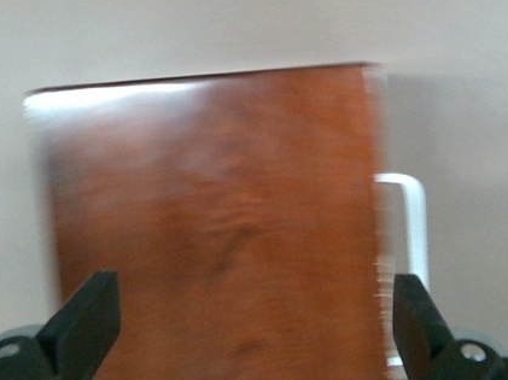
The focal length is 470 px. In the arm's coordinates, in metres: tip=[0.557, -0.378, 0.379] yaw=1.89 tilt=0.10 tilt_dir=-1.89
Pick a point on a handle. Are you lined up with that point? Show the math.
Handle: at (418, 228)
Spot straight below the gripper: (290, 200)
Offset right in the image ≈ 0.133 m
Offset up in the image ≈ -0.076 m
Image right, in the arm's axes = (cos(yaw), sin(yaw)) = (cos(1.89), sin(1.89)) = (-0.314, 0.949)
Image up, in the arm's axes = (-sin(yaw), cos(yaw)) = (-0.949, -0.314)
Move = offset right × image right + offset up × image up = 0.133 × (-0.314, 0.949) + (-0.076) × (-0.949, -0.314) = (0.030, 0.150) m
New position = tip + move = (0.557, -0.378) + (0.030, 0.150) = (0.587, -0.228) m
Distance to move = √(0.030² + 0.150²) = 0.153 m
Lined up (within 0.02 m)? 0.153 ≥ 0.02, so no
